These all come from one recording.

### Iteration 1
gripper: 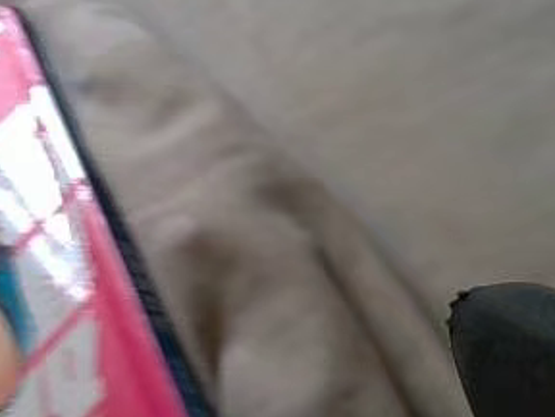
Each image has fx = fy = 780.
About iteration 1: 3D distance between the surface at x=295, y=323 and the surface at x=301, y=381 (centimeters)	1.4
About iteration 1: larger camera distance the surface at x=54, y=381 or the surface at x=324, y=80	surface at x=324, y=80

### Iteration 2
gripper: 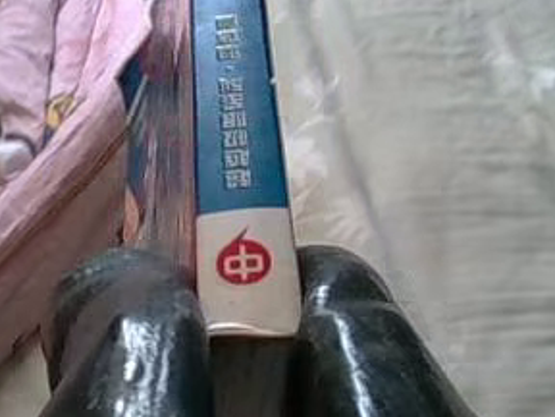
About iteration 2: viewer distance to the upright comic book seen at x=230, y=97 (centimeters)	10.0
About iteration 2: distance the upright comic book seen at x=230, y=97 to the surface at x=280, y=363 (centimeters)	3.8
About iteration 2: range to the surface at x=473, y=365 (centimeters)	45.0
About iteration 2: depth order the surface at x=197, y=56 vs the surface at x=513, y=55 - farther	surface at x=513, y=55
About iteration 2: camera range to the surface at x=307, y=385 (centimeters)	7.1
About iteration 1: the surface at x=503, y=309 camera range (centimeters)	9.2
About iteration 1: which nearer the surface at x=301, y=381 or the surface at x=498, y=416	surface at x=498, y=416
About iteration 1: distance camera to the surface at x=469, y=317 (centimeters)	10.0
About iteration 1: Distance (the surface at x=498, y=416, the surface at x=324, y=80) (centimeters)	14.0
